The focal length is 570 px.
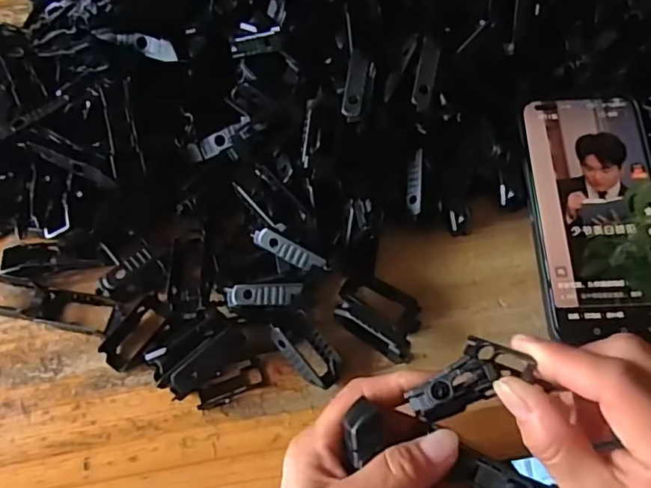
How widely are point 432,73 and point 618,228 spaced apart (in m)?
0.15

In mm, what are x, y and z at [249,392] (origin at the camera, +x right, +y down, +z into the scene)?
(-43, 84, 321)

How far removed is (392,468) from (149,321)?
0.18 metres

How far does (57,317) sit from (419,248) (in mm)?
227

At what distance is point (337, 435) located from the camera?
258 mm

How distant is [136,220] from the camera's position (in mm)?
348

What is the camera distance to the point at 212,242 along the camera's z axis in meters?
0.36

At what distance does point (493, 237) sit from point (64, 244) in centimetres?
27.4

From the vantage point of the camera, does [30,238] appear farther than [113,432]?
Yes

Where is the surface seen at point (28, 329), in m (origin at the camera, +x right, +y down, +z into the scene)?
(-0.178, 0.051, 0.341)

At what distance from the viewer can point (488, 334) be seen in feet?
1.12

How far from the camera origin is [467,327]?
34.3cm

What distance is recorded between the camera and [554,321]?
0.33 m

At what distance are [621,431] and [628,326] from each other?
13.3cm

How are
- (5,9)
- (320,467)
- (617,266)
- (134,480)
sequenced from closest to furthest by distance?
(320,467)
(134,480)
(617,266)
(5,9)

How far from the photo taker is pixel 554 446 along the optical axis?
0.748 ft

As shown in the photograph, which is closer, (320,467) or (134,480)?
(320,467)

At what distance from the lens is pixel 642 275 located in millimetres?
337

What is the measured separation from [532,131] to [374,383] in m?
0.20

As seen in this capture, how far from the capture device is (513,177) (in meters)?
0.37

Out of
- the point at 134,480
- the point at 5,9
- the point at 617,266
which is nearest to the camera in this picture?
the point at 134,480

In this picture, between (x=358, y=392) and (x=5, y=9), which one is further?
(x=5, y=9)

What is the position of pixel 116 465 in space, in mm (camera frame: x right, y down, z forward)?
(-112, 119, 305)
